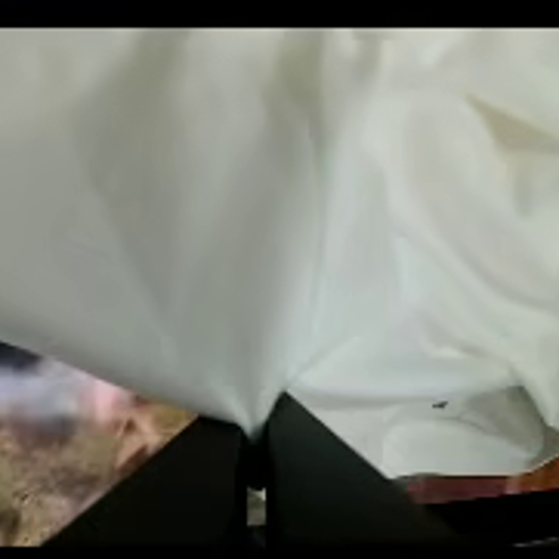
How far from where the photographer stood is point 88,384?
1.006ft

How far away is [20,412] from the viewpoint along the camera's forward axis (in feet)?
0.963

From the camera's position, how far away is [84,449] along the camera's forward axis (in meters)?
0.310

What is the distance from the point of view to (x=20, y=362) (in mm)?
290

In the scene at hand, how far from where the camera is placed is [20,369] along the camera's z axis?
0.290 m

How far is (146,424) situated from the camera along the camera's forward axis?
319mm
